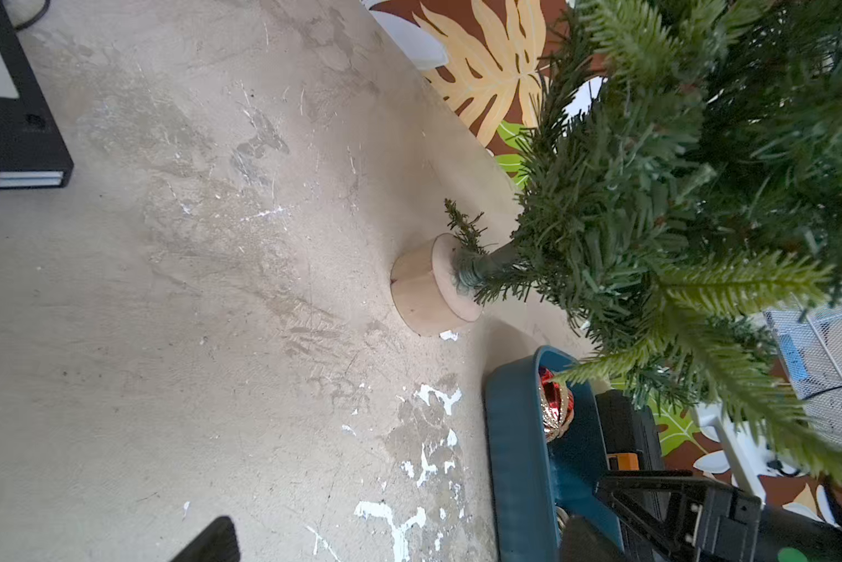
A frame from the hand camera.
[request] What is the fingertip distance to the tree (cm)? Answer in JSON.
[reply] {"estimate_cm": 18.0}
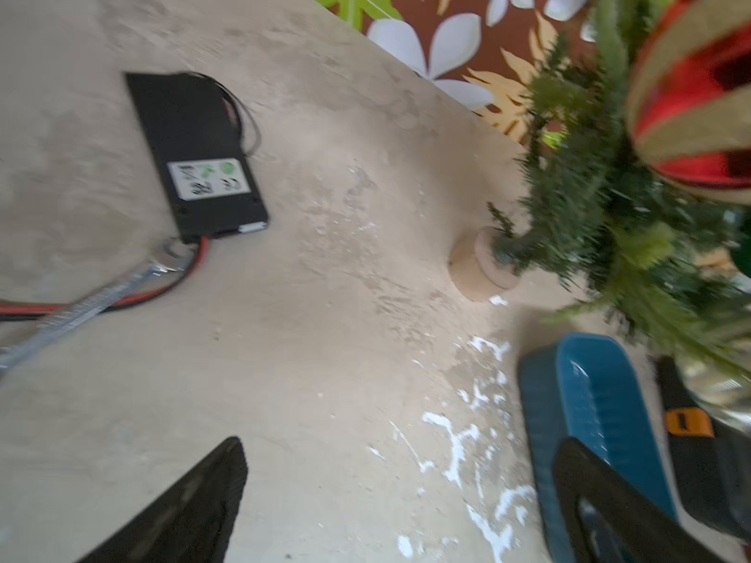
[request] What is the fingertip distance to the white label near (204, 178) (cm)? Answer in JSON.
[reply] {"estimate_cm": 25.9}
